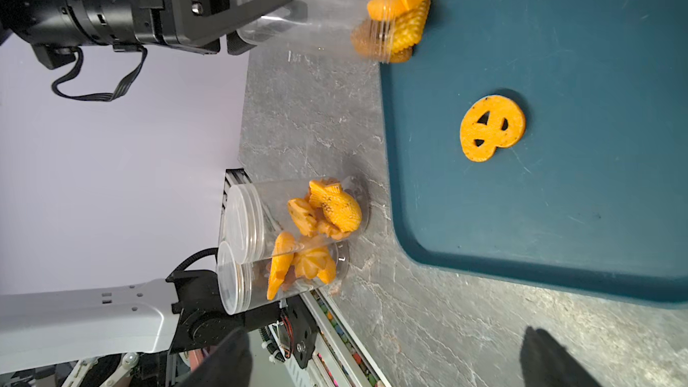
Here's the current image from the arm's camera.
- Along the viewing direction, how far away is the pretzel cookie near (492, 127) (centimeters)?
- I'd estimate 22.9 cm.
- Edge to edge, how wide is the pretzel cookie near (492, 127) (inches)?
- 1.8 in or so.
